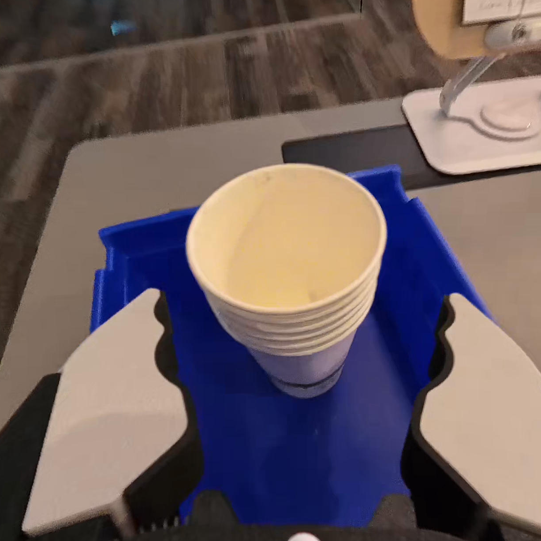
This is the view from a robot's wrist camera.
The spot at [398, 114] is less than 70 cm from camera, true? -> Yes
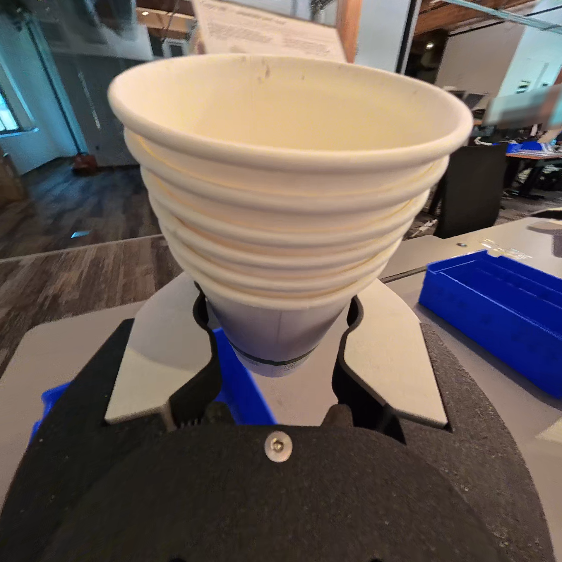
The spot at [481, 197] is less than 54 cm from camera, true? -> No
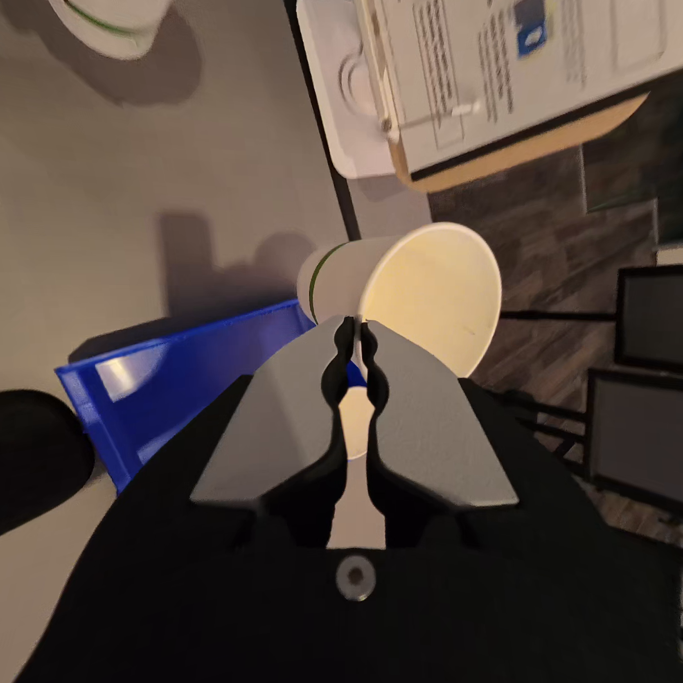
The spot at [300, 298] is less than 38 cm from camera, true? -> Yes
